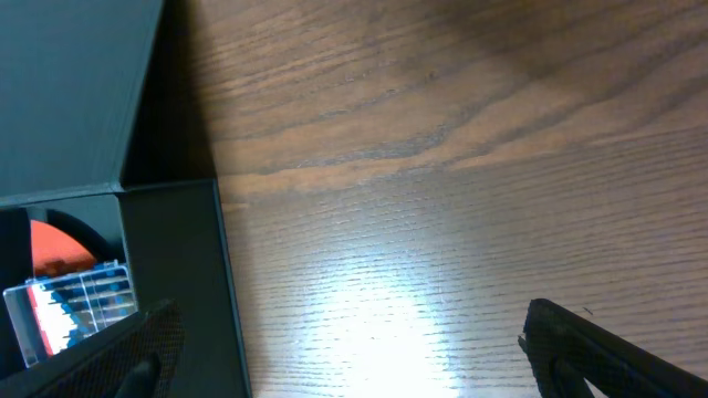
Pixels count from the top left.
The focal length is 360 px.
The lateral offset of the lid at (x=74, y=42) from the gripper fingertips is 192 mm to the left.
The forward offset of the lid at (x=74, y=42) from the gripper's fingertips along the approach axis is 194 mm.
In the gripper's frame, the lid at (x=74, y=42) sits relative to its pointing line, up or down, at 67 mm up.
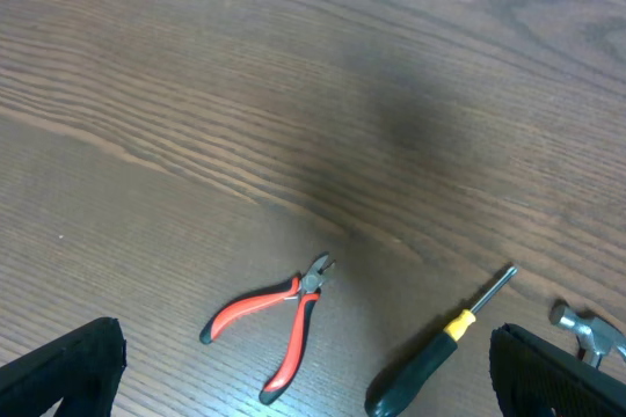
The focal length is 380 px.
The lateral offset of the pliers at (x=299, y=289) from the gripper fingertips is 6 mm to the left.
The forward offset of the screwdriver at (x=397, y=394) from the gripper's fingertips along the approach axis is 101 mm.
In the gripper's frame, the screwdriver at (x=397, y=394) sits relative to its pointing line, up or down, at 150 mm down.
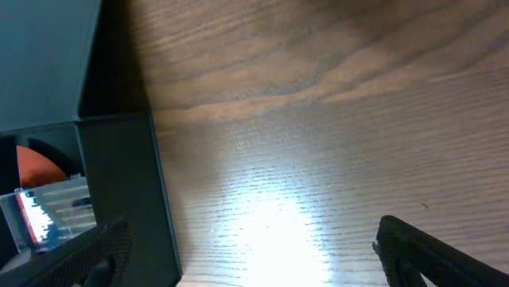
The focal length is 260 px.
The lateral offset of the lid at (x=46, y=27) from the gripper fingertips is 181 mm to the left.
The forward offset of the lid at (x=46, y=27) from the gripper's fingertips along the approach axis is 171 mm.
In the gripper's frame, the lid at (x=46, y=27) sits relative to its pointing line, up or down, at 70 mm up.
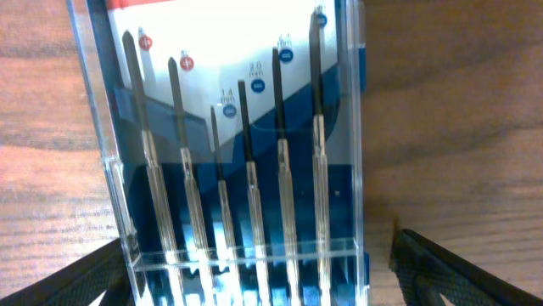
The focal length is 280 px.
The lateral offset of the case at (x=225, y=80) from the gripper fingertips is 12 mm to the left.
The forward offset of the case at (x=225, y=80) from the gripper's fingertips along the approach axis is 5 mm.
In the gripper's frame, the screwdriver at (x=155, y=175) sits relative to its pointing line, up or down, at 32 mm up.
